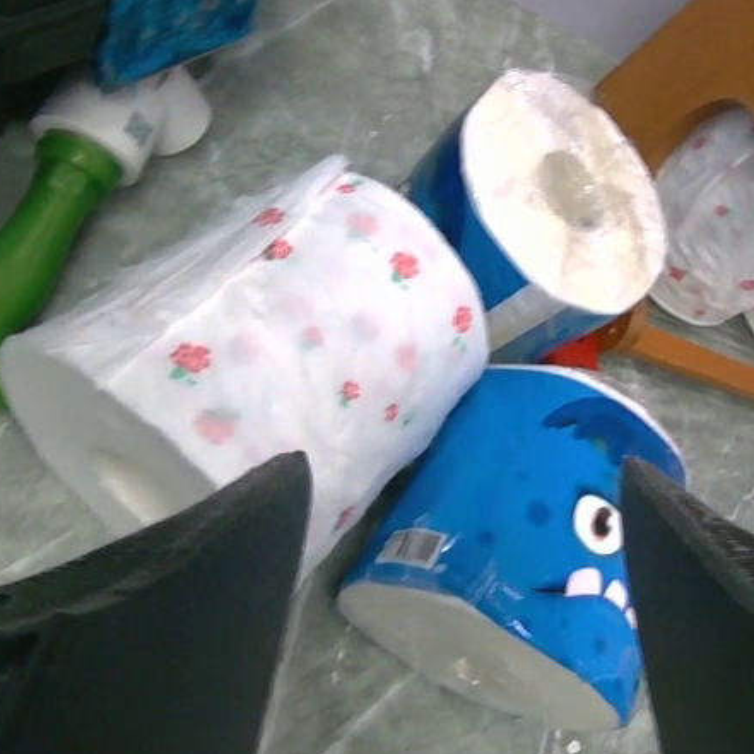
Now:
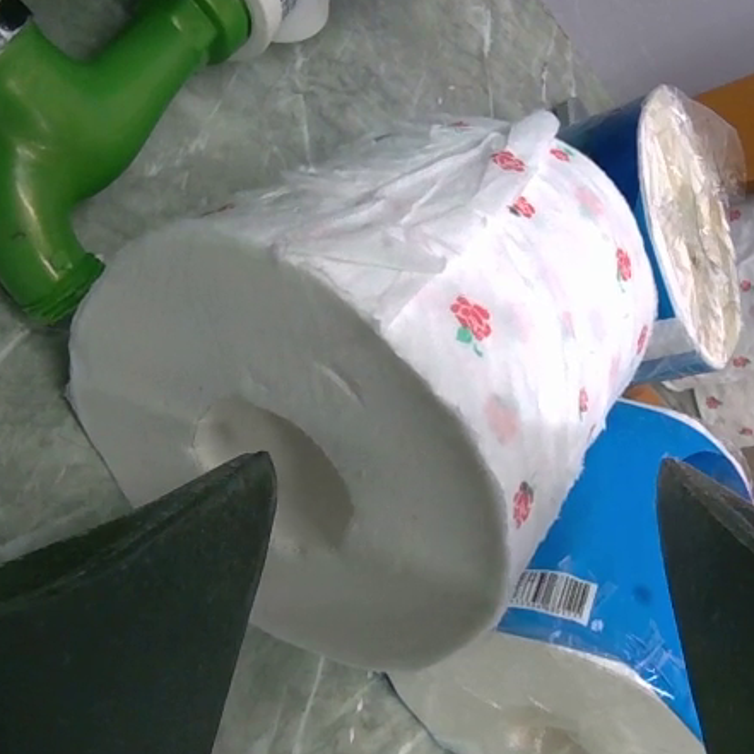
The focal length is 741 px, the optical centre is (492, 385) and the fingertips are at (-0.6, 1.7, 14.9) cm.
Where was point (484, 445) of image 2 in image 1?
[190, 448]
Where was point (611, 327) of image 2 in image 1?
[388, 323]
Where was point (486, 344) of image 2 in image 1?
[203, 374]
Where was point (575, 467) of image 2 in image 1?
[351, 445]
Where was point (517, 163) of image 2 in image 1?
[278, 216]
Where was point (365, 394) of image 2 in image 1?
[124, 428]
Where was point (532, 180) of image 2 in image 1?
[298, 224]
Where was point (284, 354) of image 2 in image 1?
[89, 411]
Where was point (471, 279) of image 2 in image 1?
[197, 328]
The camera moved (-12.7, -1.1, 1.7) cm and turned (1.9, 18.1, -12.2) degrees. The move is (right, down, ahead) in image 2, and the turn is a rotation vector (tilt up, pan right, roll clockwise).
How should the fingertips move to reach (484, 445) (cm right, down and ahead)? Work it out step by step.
In image 1: (190, 448)
Lens distortion: small
With the camera's turn undone = (190, 448) rotated by (-1.9, -18.1, 12.2) degrees = (-147, 381)
Parallax in x = -147 − 484 = -631 px
Pixels from centre = -147 − 492 = -639 px
Depth = (focal length × move right − pixels from centre × move ahead) ÷ parallax = (741 × (-12.7) − (-639) × 1.7) ÷ (-631) = (-9410.7 − (-1086.3)) ÷ (-631) = -8324.4 ÷ (-631) = 13.2 cm
Right of the camera = (x − centre x) × depth ÷ focal length = (484 − 492) × 13.2 ÷ 741 = -0.1 cm
Down from the camera = (y − centre y) × depth ÷ focal length = (445 − 385) × 13.2 ÷ 741 = 1.1 cm
From the fingertips = (right, down, depth) − fingertips = (-0.1, 1.1, 13.2) − (-0.6, 1.7, 14.9) = (0.5, -0.6, -1.7) cm
Is that point where the fingertips would close? maybe
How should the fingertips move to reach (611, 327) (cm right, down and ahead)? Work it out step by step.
In image 1: (388, 323)
Lens distortion: small
With the camera's turn undone = (388, 323) rotated by (-1.9, -18.1, 12.2) degrees = (147, 294)
Parallax in x = 147 − 611 = -464 px
Pixels from centre = 147 − 492 = -345 px
Depth = (focal length × move right − pixels from centre × move ahead) ÷ parallax = (741 × (-12.7) − (-345) × 1.7) ÷ (-464) = (-9410.7 − (-586.5)) ÷ (-464) = -8824.2 ÷ (-464) = 19.0 cm
Right of the camera = (x − centre x) × depth ÷ focal length = (611 − 492) × 19.0 ÷ 741 = 3.1 cm
Down from the camera = (y − centre y) × depth ÷ focal length = (327 − 385) × 19.0 ÷ 741 = -1.5 cm
From the fingertips = (right, down, depth) − fingertips = (3.1, -1.5, 19.0) − (-0.6, 1.7, 14.9) = (3.7, -3.2, 4.1) cm
Is that point where the fingertips would close? no
